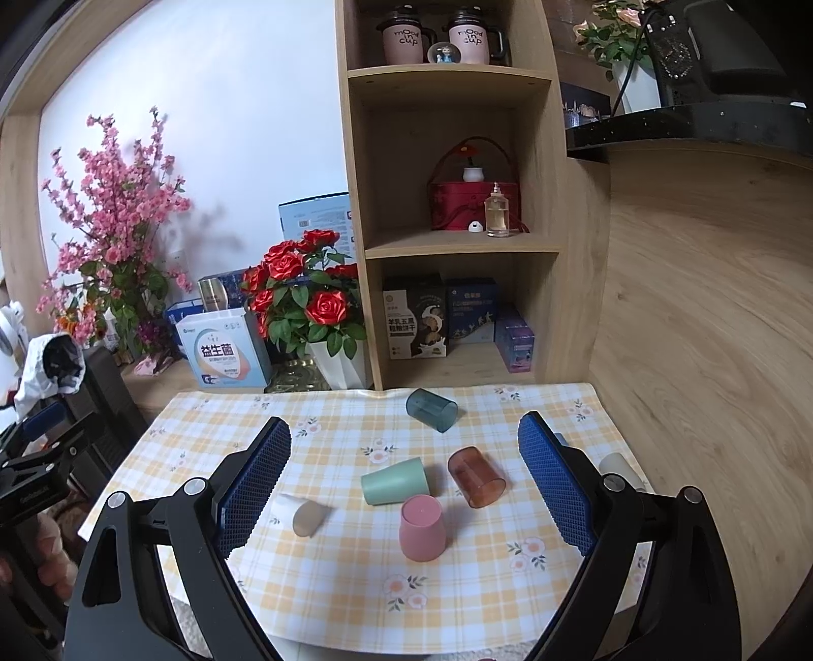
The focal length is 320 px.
[request] Taking the brown translucent cup at column 476, row 476 as reference, does the white cup at column 301, row 513 lie to the right or left of it in the picture?
[reply] left
[request] With the camera as the reference point, is the pink cup at column 421, row 528 closer or farther than the teal cup at column 432, row 409?
[reply] closer
[request] From the camera's view, to reach the white cup at column 301, row 513, which way must the teal cup at column 432, row 409 travel horizontally?
[reply] left
[request] On screen, is the pink cup at column 421, row 528 positioned down or up compared with the teal cup at column 432, row 409?
[reply] down
[request] Relative to the teal cup at column 432, row 409, is the white cup at column 301, row 513 up or down in the image?
[reply] down
[request] Does the white cup at column 301, row 513 have to move farther from or closer to the camera to get to the teal cup at column 432, row 409?
[reply] farther
